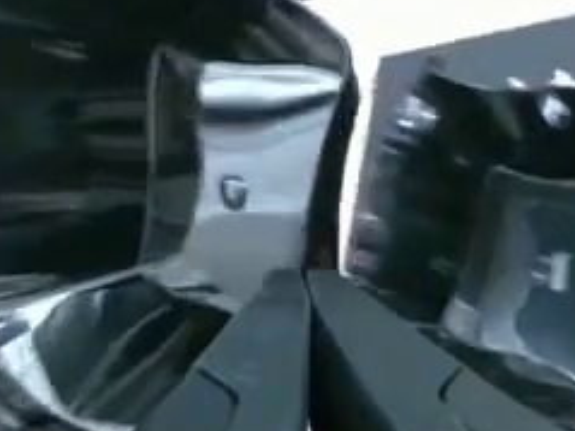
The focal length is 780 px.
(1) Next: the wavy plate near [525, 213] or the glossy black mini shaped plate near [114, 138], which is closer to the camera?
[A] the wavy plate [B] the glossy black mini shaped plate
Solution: B
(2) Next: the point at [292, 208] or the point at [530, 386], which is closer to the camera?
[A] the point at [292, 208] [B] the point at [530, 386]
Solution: A
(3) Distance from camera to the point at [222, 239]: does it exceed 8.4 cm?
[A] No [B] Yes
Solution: B
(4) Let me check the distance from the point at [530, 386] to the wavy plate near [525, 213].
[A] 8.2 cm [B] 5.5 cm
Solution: B
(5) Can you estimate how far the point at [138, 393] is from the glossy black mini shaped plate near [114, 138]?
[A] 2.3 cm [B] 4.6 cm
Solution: B
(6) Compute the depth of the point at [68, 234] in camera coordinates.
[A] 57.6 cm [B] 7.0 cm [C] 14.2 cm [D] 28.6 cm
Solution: C
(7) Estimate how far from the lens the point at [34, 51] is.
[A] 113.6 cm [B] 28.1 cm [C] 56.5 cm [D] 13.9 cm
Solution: D
